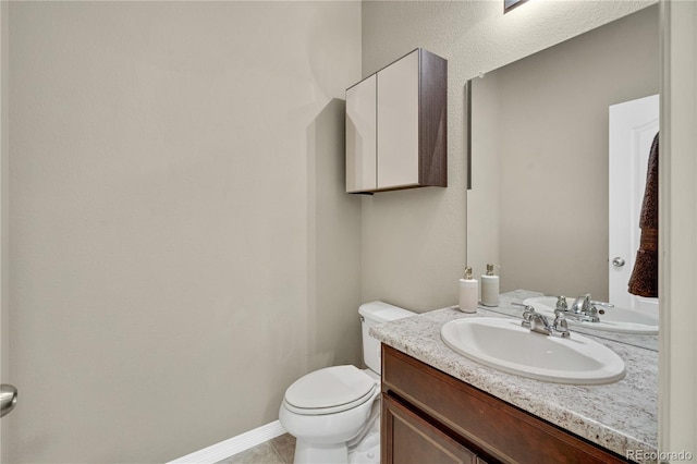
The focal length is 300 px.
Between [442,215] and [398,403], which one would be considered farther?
[442,215]

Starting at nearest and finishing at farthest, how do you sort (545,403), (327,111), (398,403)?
(545,403), (398,403), (327,111)

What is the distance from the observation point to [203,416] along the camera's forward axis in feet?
5.03

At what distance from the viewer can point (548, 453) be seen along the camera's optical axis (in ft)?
2.12

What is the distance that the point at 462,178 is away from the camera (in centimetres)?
146

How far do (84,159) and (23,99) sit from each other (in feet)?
0.88

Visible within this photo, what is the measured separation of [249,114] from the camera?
163 cm

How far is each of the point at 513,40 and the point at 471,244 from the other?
88 centimetres

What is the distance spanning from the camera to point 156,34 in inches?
54.9

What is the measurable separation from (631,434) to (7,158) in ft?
6.43

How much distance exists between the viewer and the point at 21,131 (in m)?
1.15

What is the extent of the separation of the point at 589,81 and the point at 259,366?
1958mm

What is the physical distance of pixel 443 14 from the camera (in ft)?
4.96

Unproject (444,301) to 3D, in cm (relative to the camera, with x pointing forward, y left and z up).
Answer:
(156, -50, -36)

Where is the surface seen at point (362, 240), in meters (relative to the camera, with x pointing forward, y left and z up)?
(2.07, -0.09, -0.06)

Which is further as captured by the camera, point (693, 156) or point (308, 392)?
point (308, 392)

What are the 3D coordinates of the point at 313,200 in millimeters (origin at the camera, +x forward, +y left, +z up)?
(1864, 218, 191)

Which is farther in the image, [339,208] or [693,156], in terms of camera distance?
[339,208]

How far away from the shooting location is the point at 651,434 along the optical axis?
0.55 metres

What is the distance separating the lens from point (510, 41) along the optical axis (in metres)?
1.27

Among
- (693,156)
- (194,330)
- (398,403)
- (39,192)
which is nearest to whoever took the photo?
(693,156)

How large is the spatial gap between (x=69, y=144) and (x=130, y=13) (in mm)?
640

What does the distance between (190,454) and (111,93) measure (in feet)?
5.68
